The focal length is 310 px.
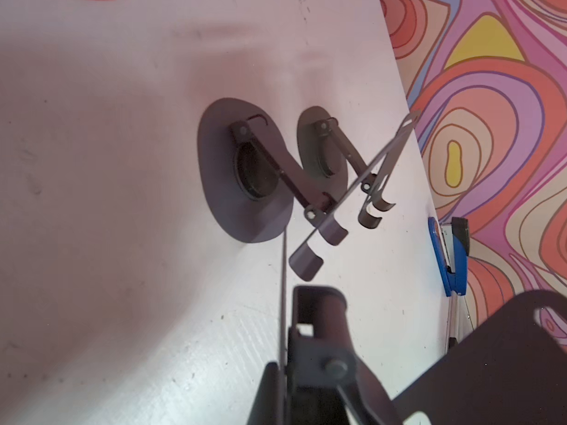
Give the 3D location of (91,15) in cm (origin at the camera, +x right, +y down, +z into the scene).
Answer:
(-7.8, -7.5, 12.5)

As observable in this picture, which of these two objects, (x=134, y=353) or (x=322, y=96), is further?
(x=322, y=96)

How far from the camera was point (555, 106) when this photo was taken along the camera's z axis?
1.683 feet

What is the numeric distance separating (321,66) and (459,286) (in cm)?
48.7

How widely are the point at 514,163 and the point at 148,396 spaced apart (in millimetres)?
681

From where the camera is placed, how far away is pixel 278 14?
24.4 centimetres

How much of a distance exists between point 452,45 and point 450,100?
0.090m

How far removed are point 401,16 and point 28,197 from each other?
0.638 meters

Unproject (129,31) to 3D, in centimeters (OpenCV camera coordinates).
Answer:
(-6.9, -7.6, 13.8)

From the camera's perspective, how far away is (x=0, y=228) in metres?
0.094

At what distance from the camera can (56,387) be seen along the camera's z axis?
10.0 cm

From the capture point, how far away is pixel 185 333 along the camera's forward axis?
0.140m

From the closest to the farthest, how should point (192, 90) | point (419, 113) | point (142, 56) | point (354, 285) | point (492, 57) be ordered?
point (142, 56), point (192, 90), point (354, 285), point (492, 57), point (419, 113)

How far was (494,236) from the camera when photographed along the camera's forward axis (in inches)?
25.86

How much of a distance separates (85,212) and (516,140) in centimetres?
67.6

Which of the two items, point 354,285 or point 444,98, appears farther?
point 444,98

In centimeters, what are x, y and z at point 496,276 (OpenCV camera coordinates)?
(47.4, 13.3, 69.7)

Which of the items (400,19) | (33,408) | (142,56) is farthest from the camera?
(400,19)

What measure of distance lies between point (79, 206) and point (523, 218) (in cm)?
74.3

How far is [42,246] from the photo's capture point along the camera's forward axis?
0.334 feet

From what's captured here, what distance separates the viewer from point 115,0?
0.134 m

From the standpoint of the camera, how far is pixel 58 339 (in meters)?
0.102

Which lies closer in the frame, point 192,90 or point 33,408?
point 33,408
